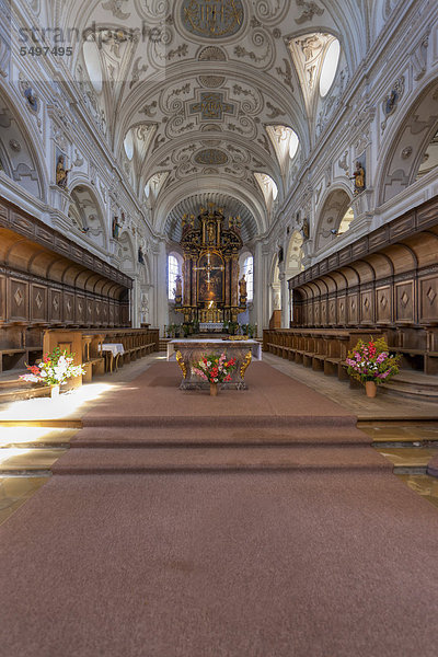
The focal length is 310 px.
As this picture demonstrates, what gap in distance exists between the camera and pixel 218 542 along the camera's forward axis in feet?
6.68

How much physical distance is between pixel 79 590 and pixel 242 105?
57.9 feet

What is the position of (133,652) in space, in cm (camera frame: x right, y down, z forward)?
(-37, 141, 136)

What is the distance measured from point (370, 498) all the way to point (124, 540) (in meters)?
1.91

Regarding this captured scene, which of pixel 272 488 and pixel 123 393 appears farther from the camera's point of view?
pixel 123 393

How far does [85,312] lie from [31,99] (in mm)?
5810

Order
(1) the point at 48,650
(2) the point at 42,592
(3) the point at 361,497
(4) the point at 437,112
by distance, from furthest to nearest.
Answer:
(4) the point at 437,112 → (3) the point at 361,497 → (2) the point at 42,592 → (1) the point at 48,650

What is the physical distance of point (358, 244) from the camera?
798 centimetres

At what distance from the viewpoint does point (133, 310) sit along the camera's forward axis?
1593 centimetres

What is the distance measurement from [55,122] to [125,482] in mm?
9498

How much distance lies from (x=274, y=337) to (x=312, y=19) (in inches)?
434

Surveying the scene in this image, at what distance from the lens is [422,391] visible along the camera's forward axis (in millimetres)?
4531

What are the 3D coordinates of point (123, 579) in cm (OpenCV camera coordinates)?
(-54, 141, 174)

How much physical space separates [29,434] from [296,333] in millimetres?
7938

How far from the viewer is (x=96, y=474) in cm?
291

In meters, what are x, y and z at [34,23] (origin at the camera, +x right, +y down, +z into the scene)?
(-4.26, -7.05, 7.19)

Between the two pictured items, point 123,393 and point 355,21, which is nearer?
point 123,393

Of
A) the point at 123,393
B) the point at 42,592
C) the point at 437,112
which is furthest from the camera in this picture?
the point at 437,112

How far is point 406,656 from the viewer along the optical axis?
1342 mm

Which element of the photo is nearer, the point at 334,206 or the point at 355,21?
the point at 355,21

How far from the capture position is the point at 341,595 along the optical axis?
1638mm

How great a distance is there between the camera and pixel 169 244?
23.0 m

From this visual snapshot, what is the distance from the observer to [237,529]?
2164mm
